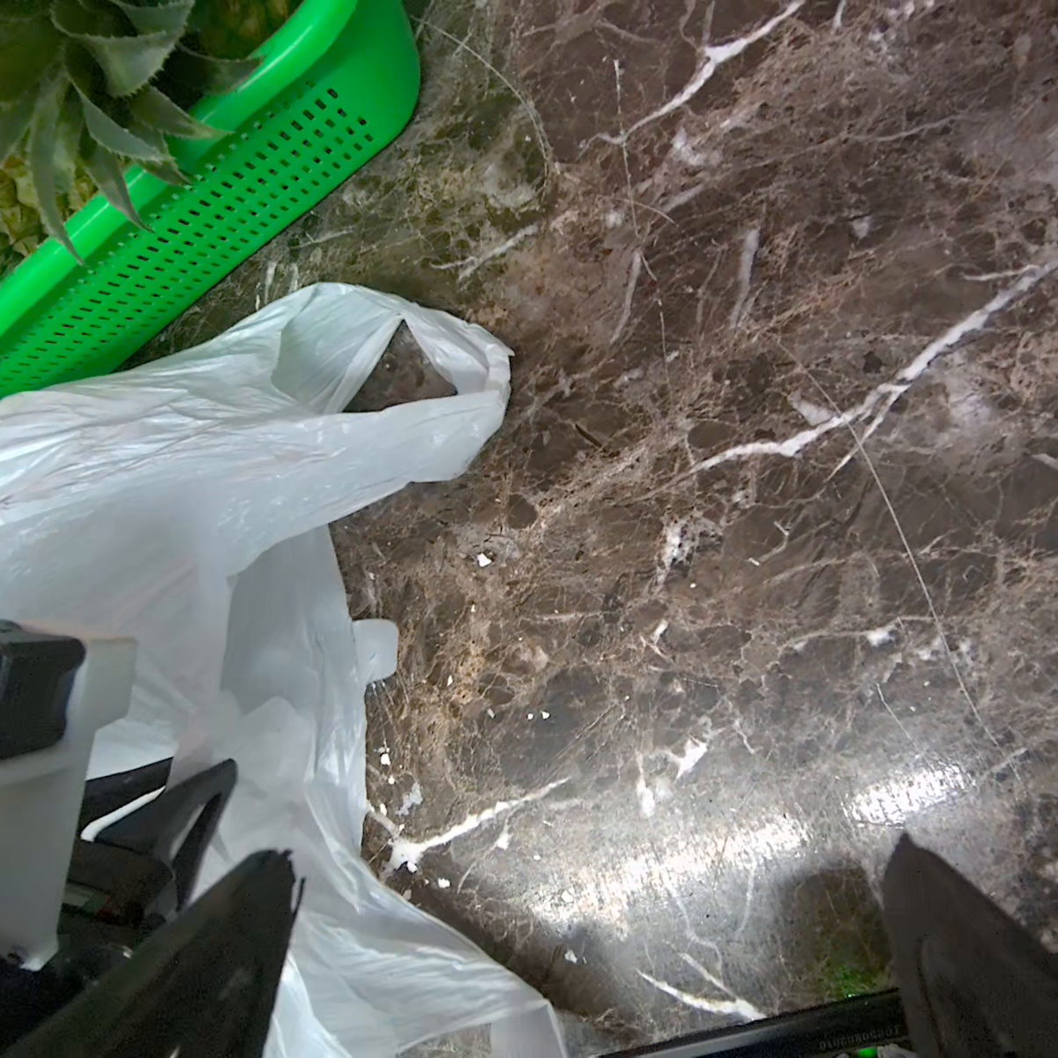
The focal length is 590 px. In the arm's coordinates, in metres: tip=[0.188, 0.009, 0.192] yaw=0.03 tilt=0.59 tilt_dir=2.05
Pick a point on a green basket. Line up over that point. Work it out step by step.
Green basket: at (324, 104)
Where the gripper would land: (700, 687)
Offset right in the picture ≈ -0.160 m
Offset up in the picture ≈ 0.244 m
Picture right, in the arm's axes = (cos(yaw), sin(yaw)) = (cos(0.03), sin(0.03)) = (1.000, 0.030)
Picture up, in the arm's axes = (-sin(yaw), cos(yaw)) = (-0.030, 1.000)
Move = offset right * picture right + offset up * picture up = -0.160 * (1.000, 0.030) + 0.244 * (-0.030, 1.000) = (-0.167, 0.239) m
Target = tip + move = (0.188, 0.009) + (-0.167, 0.239) = (0.021, 0.248) m
Length of the move = sqrt((-0.167)^2 + 0.239^2) = 0.292 m
Lined up before moving (within 0.02 m)? 0.292 >= 0.02, so no
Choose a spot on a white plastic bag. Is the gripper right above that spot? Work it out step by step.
White plastic bag: at (100, 457)
Where the gripper would land: (700, 687)
Offset right in the picture ≈ -0.249 m
Offset up in the picture ≈ 0.094 m
Picture right, in the arm's axes = (cos(yaw), sin(yaw)) = (cos(0.03), sin(0.03)) = (1.000, 0.030)
Picture up, in the arm's axes = (-sin(yaw), cos(yaw)) = (-0.030, 1.000)
Move = offset right * picture right + offset up * picture up = -0.249 * (1.000, 0.030) + 0.094 * (-0.030, 1.000) = (-0.252, 0.087) m
Target = tip + move = (0.188, 0.009) + (-0.252, 0.087) = (-0.064, 0.096) m
Length of the move = sqrt((-0.252)^2 + 0.087^2) = 0.267 m
Lined up (within 0.02 m)? 0.267 >= 0.02, so no
